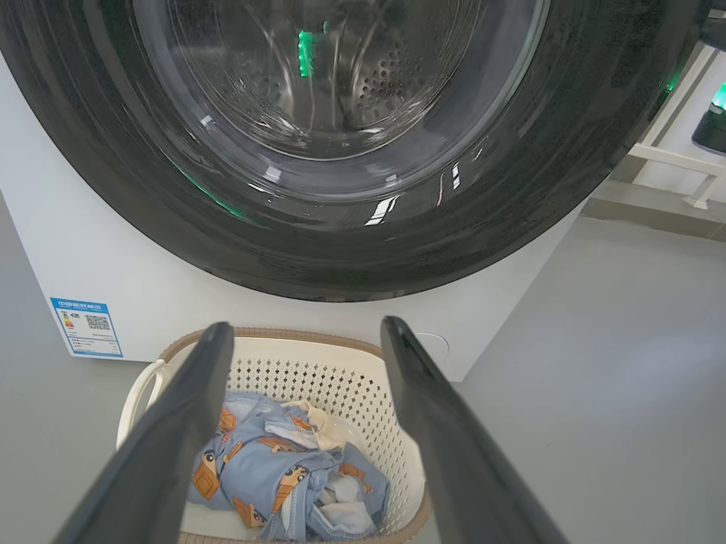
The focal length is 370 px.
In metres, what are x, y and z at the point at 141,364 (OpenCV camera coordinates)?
(-0.314, 0.134, 0.497)

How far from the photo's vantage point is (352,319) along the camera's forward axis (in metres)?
0.47

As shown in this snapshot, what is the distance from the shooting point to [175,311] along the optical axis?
1.388ft

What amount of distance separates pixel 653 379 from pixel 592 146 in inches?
25.67

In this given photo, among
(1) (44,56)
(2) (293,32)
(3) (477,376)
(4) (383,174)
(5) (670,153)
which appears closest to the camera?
(1) (44,56)

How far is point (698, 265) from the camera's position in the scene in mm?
1224

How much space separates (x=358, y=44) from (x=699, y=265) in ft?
4.57

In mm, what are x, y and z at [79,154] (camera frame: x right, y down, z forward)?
(-224, -94, 266)

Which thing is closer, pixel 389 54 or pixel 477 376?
pixel 389 54

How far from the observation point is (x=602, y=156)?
0.32 metres

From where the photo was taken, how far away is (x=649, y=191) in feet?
4.86

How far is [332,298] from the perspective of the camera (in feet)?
1.30

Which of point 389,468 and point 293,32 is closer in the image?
point 293,32

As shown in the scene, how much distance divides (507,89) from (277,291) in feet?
0.91

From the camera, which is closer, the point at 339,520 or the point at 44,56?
the point at 44,56

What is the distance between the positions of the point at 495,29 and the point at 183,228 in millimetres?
310

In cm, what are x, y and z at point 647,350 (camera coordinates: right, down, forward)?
(58.4, 16.2, 82.5)

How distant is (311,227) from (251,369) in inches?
8.57

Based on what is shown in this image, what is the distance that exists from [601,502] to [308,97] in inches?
24.65

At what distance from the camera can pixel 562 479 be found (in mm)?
539

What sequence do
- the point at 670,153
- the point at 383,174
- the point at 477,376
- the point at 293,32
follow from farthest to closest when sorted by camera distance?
the point at 670,153 → the point at 477,376 → the point at 383,174 → the point at 293,32

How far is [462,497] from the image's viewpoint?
63 mm

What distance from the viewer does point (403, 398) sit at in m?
0.08
